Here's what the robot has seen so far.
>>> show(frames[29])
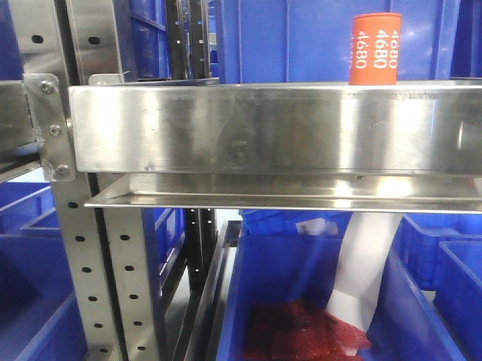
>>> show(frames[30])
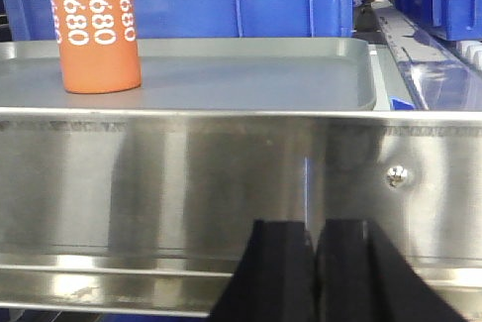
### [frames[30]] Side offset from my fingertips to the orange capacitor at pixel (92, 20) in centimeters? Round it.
12cm left.

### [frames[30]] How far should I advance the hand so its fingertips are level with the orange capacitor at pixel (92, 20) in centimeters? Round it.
About 19cm.

